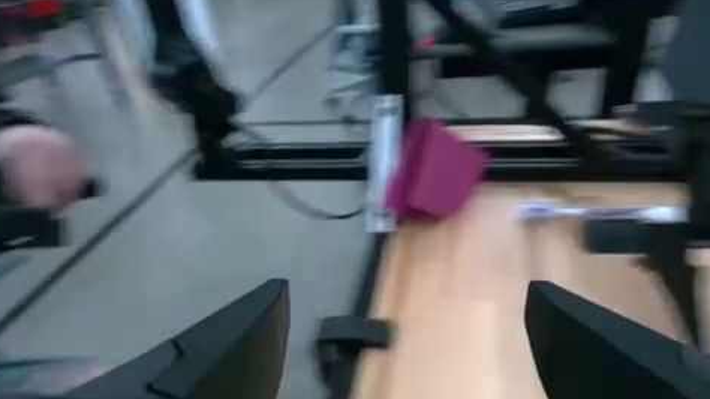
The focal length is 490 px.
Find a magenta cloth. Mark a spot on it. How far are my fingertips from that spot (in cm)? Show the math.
Where the fingertips would meet: pixel (410, 298), depth ~ 10.9 cm
Magenta cloth: pixel (441, 170), depth ~ 50.1 cm
Forward = object depth - fingertip depth = 50.1 - 10.9 = 39.2 cm
Right of the fingertips ~ 6.9 cm
Down from the fingertips ~ -6.5 cm
Total distance = sqrt(forward**2 + right**2 + down**2) = sqrt(39.2**2 + 6.9**2 + (-6.5)**2) = 40.3 cm
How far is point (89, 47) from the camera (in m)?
3.79
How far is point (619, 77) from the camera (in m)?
0.86
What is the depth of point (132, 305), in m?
1.73
